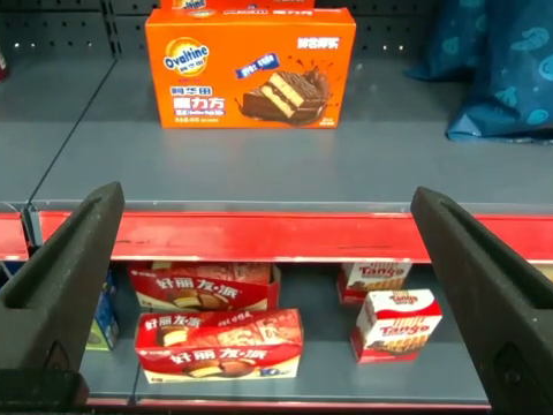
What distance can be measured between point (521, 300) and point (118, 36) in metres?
0.53

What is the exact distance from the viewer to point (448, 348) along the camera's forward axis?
65.9cm

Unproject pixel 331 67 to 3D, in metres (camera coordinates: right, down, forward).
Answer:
(0.049, -0.127, 0.346)

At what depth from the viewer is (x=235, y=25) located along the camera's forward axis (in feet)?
1.07

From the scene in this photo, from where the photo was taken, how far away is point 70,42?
475 mm

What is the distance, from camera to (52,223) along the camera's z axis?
280 mm

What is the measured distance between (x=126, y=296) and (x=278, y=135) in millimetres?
479

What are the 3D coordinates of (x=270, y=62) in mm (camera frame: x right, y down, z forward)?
(-6, -131, 343)

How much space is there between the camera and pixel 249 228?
0.29m

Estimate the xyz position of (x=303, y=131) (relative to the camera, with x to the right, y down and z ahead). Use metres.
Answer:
(0.026, -0.074, 0.376)

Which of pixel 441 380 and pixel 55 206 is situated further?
pixel 441 380

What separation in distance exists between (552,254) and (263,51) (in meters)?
0.29

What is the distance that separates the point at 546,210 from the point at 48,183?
395 mm

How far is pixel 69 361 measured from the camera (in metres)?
0.08

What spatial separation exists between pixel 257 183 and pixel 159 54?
5.93 inches

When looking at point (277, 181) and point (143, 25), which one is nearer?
point (277, 181)

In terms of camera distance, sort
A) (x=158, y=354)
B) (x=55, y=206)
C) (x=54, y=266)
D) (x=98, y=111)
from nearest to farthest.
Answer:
(x=54, y=266), (x=55, y=206), (x=98, y=111), (x=158, y=354)

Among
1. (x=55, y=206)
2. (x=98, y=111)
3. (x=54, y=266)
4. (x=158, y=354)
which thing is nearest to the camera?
(x=54, y=266)

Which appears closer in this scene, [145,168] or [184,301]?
[145,168]

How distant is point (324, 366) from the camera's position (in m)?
0.62

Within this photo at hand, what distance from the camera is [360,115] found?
0.40 meters

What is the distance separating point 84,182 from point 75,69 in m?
0.23

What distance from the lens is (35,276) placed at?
0.08 meters
